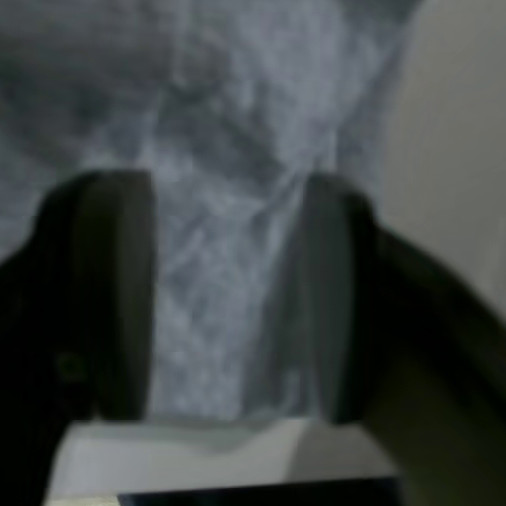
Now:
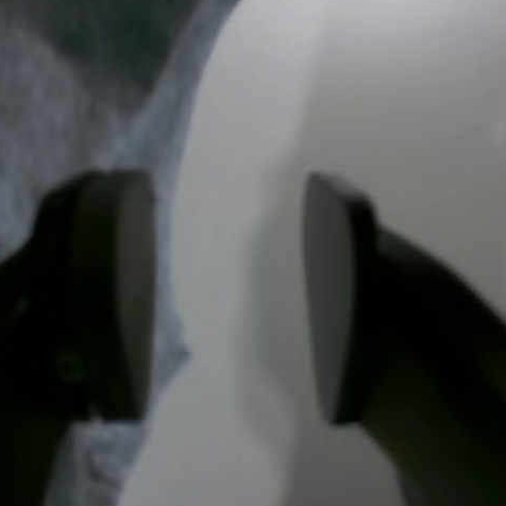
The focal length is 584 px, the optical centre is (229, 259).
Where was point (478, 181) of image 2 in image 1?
out of view
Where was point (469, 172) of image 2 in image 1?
out of view
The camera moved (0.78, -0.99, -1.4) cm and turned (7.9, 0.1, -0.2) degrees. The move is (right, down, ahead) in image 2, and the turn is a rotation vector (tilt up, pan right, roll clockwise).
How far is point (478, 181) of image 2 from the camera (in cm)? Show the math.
Same point in image 1: out of view, so can't triangulate
Depth ≈ 27.1 cm
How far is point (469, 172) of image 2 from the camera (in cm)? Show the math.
Same point in image 1: out of view, so can't triangulate
Depth ≈ 26.7 cm
